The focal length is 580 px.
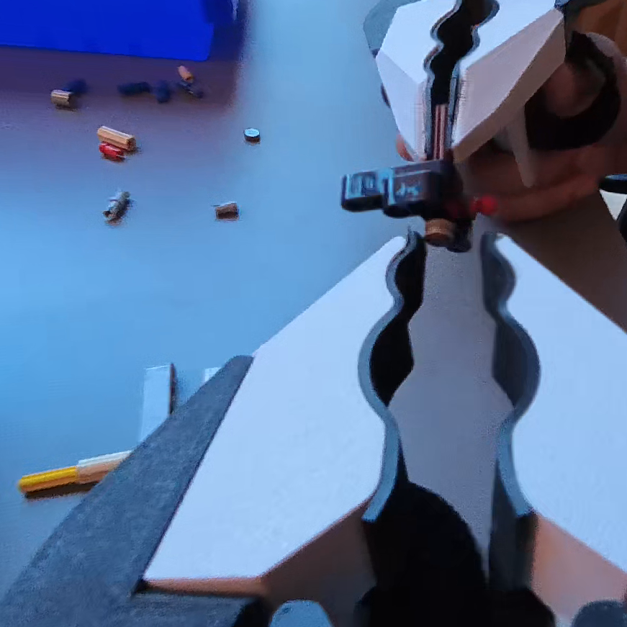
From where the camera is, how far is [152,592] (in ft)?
0.227

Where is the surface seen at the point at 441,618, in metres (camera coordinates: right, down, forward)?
(0.037, 0.086, 0.160)

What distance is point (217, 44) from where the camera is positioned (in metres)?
0.396

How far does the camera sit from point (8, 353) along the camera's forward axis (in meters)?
0.230

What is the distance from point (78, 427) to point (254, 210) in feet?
0.397

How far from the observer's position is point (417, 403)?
21.0 cm

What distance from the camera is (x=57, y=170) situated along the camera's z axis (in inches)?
11.83

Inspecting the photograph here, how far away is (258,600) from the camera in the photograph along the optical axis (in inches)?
2.61

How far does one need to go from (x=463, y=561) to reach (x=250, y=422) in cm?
11.4

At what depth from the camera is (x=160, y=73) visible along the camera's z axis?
0.366 m

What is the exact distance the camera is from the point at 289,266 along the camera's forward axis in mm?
259

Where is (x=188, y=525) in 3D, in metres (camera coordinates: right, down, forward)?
(-0.013, 0.025, 0.075)

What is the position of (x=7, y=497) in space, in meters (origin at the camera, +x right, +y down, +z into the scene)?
(-0.082, 0.053, 0.195)

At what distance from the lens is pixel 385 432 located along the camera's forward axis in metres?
0.081
